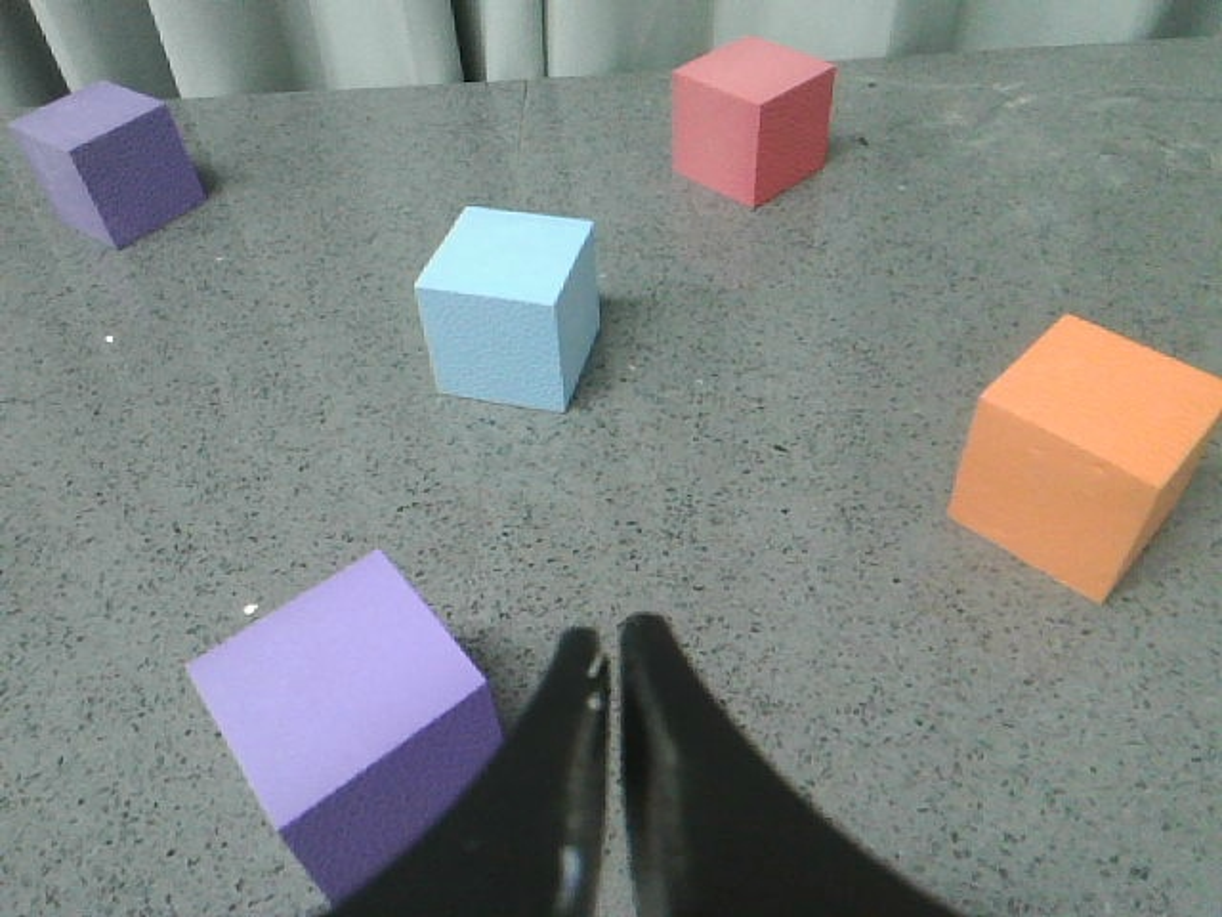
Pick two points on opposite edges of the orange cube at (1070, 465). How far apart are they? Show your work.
Physical size: about 8.3 cm
Opposite edges: (1024, 560), (1132, 343)
Size in the image = sqrt((1132 - 1024)^2 + (560 - 343)^2) = 242 px
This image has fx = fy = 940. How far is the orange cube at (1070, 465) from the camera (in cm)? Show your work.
Depth = focal length * physical size / size in the image = 940 * 8.3 / 242 = 32.2 cm
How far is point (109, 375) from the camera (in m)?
0.443
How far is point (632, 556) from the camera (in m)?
0.352
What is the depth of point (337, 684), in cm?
25.2
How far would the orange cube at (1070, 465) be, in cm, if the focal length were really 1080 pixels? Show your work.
Depth = focal length * physical size / size in the image = 1080 * 8.3 / 242 = 37.0 cm
